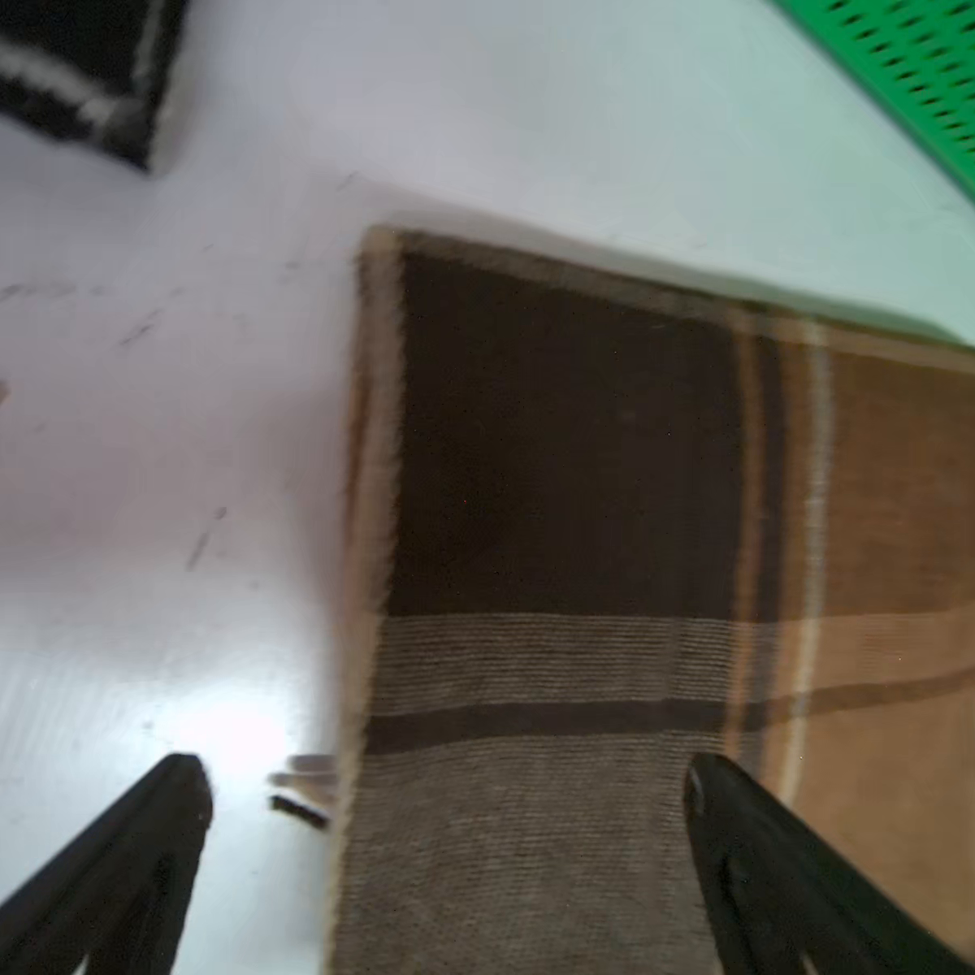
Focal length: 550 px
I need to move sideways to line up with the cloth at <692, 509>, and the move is 7.3 cm right.
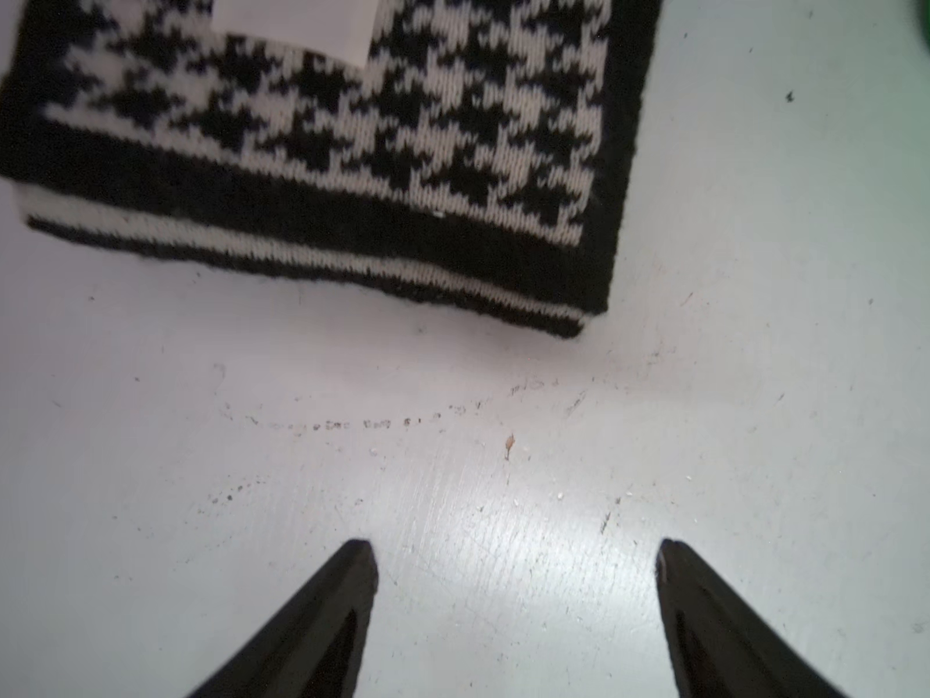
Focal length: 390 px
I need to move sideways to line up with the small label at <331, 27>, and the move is 5.7 cm left.
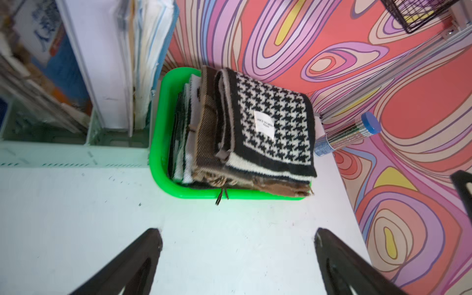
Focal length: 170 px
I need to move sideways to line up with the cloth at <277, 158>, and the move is 7.4 cm right.
